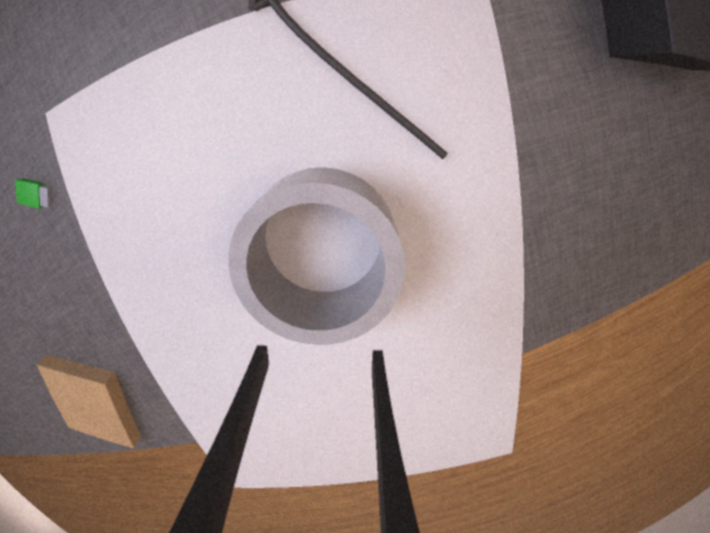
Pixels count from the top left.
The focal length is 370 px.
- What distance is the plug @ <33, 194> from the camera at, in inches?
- 8.4 inches
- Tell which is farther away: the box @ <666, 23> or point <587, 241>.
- point <587, 241>
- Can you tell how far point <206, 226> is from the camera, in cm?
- 23.5 centimetres
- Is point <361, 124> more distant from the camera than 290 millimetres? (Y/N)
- N
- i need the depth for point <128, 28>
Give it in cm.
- 17.5 centimetres
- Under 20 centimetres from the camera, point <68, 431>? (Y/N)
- N
